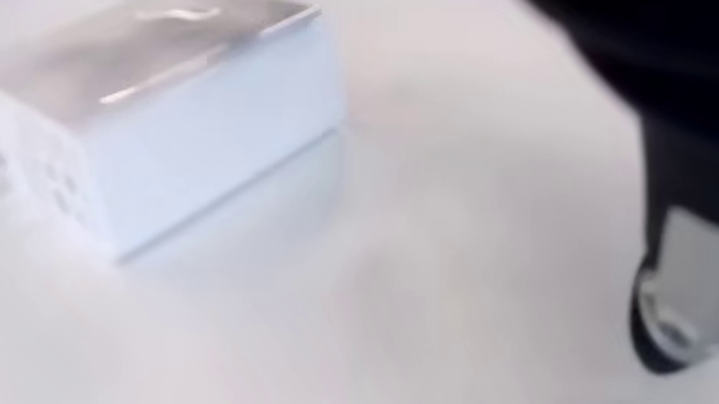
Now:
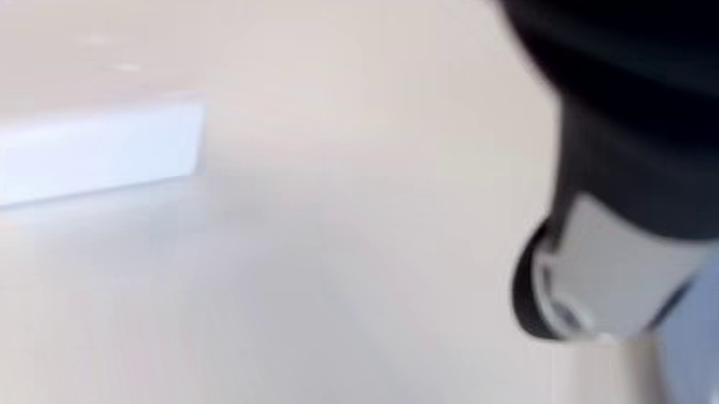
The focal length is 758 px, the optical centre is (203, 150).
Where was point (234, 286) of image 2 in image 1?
out of view
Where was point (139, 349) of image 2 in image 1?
out of view
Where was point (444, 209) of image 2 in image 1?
out of view
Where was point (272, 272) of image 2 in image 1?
out of view
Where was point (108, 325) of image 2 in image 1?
out of view
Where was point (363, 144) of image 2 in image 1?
out of view
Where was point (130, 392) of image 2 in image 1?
out of view
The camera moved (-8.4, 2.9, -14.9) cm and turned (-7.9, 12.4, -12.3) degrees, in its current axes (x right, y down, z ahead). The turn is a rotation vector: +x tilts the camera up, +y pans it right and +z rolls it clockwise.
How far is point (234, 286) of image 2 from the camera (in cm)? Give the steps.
Same point in image 1: out of view, so can't triangulate
Depth ≈ 19.6 cm
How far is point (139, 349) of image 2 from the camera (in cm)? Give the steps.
Same point in image 1: out of view, so can't triangulate
Depth ≈ 17.7 cm
